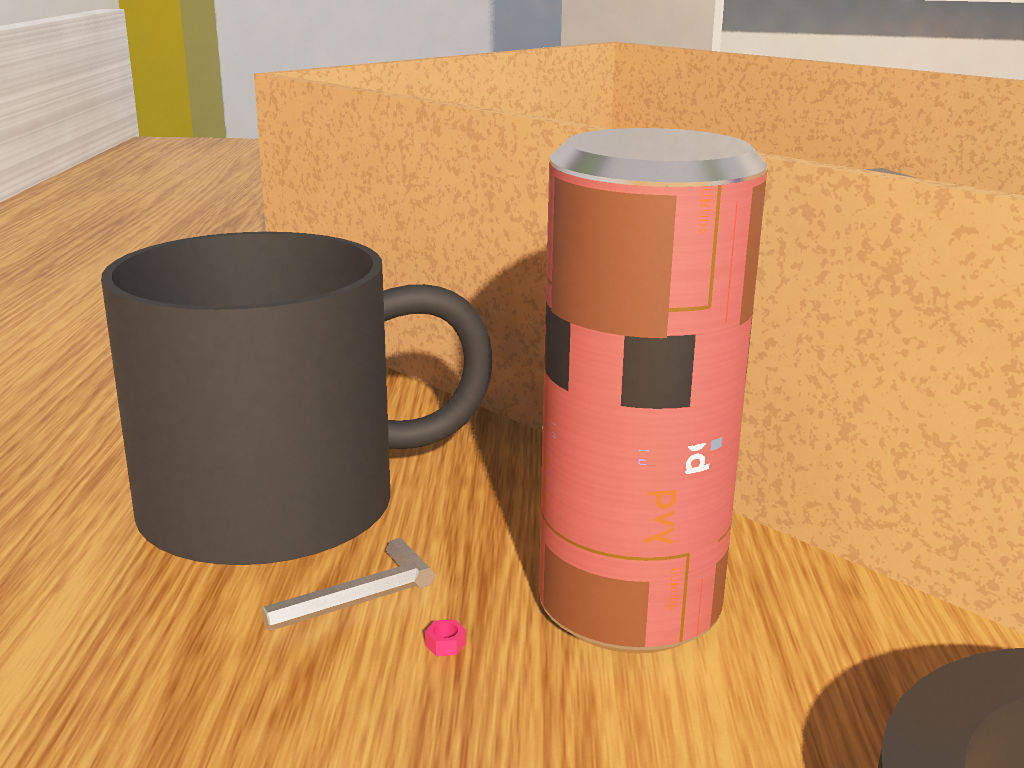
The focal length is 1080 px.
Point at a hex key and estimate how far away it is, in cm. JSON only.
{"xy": [353, 589], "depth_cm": 31.3}
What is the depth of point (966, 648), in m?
0.30
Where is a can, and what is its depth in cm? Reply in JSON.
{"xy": [645, 379], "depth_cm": 26.1}
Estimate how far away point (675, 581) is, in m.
0.28
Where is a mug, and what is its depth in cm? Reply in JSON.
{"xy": [267, 390], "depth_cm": 31.4}
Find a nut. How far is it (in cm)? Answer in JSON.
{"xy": [445, 637], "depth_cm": 30.1}
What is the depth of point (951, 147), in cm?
53.7
